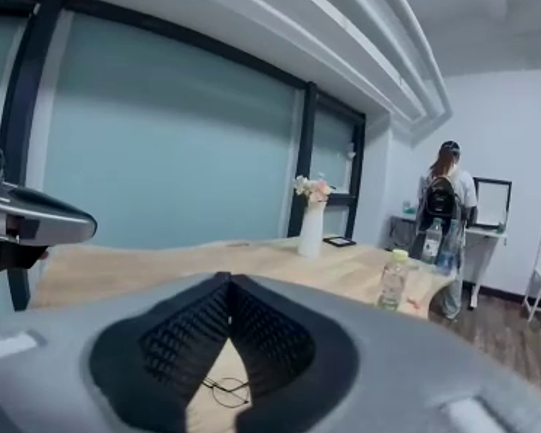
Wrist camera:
What is the depth separation between the point at 150,118 and the point at 224,198, the farther of the two? A rough figure will do.
42 centimeters.
ok so the point at 22,204 and the point at 175,148, which one is further away from the camera in this shot
The point at 175,148.
Does the point at 93,156 or the point at 214,95 sit farther from the camera?
The point at 214,95.
distance from camera to the point at 45,28? A rough figure will do.
38 centimeters.
